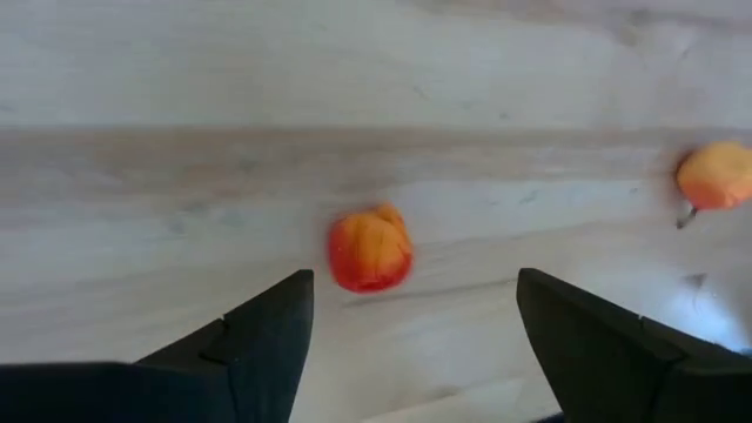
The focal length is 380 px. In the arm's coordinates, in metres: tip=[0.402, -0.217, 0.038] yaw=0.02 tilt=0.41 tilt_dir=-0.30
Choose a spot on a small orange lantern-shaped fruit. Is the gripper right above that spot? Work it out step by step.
Small orange lantern-shaped fruit: pixel (369, 239)
Where the gripper would land: (394, 258)
Offset right in the image ≈ -0.007 m
Offset up in the image ≈ 0.006 m
Image right, in the arm's axes = (cos(yaw), sin(yaw)) = (cos(0.02), sin(0.02)) = (1.000, 0.020)
Image up, in the arm's axes = (-sin(yaw), cos(yaw)) = (-0.020, 1.000)
Move = offset right * image right + offset up * image up = -0.007 * (1.000, 0.020) + 0.006 * (-0.020, 1.000) = (-0.007, 0.006) m
Goal = tip + move = (0.402, -0.217) + (-0.007, 0.006) = (0.395, -0.211) m
Length of the move = sqrt((-0.007)^2 + 0.006^2) = 0.009 m
Lined up (within 0.02 m)? 0.009 < 0.02, so yes
